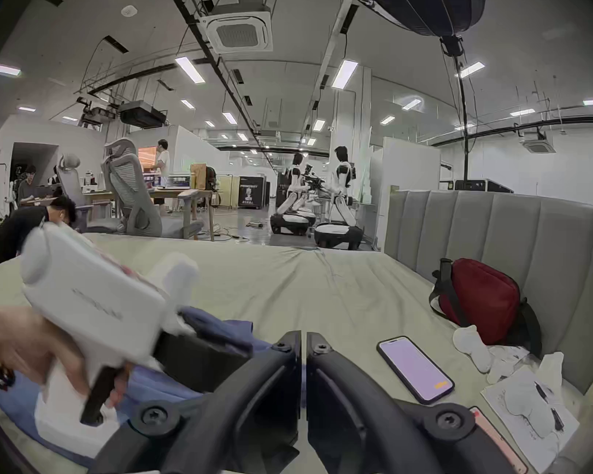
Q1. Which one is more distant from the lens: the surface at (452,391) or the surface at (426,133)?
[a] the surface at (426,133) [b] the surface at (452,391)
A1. [a] the surface at (426,133)

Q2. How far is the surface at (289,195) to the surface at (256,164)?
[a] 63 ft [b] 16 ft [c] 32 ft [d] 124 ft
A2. [b] 16 ft

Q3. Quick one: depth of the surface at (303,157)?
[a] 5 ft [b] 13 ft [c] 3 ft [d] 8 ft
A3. [b] 13 ft

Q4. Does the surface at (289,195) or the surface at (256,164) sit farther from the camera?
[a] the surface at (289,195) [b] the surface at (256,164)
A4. [b] the surface at (256,164)

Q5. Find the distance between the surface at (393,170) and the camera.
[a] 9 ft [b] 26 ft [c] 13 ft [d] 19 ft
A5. [a] 9 ft

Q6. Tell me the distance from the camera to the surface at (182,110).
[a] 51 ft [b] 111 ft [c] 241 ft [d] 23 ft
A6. [d] 23 ft

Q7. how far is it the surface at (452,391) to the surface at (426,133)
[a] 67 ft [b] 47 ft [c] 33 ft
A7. [c] 33 ft

